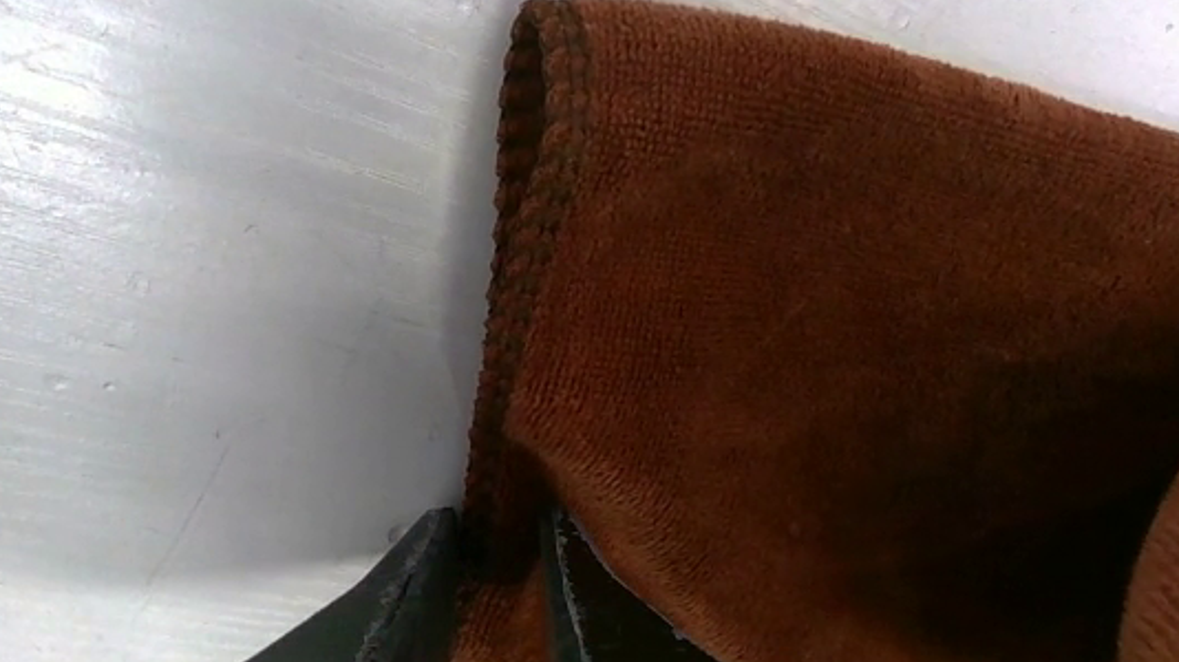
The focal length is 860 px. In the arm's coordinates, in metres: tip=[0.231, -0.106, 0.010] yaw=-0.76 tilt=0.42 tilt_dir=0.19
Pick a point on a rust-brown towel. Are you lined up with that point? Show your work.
Rust-brown towel: pixel (864, 347)
Going straight down, the gripper lands at: (499, 517)
Error right in the picture ≈ 0.063 m
Error up in the picture ≈ 0.027 m
Picture right, in the arm's axes = (cos(yaw), sin(yaw)) = (cos(-0.76), sin(-0.76)) = (0.725, -0.689)
Picture up, in the arm's axes = (-sin(yaw), cos(yaw)) = (0.689, 0.725)
Move = error right * picture right + error up * picture up = 0.063 * (0.725, -0.689) + 0.027 * (0.689, 0.725) = (0.064, -0.024) m
Target = tip + move = (0.231, -0.106) + (0.064, -0.024) = (0.295, -0.130) m
Distance to move = sqrt(0.064^2 + (-0.024)^2) = 0.068 m
Lined up (within 0.02 m)? 0.068 >= 0.02, so no
